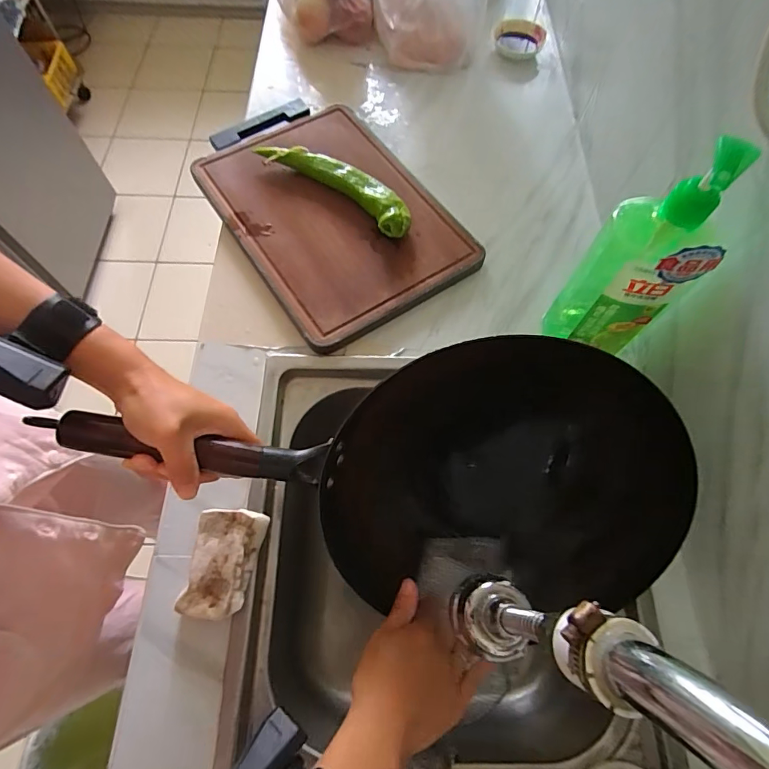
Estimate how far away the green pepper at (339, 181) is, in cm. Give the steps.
Opposite edges: (261, 145), (406, 235)
Real size: about 23.3 cm
Size in pixels = sqrt((406 - 261)^2 + (235 - 145)^2) = 171 px
Focal length: about 450 px
Distance from the camera = focal length * real size / size in pixels = 450 * 23.3 / 171 = 61.3 cm
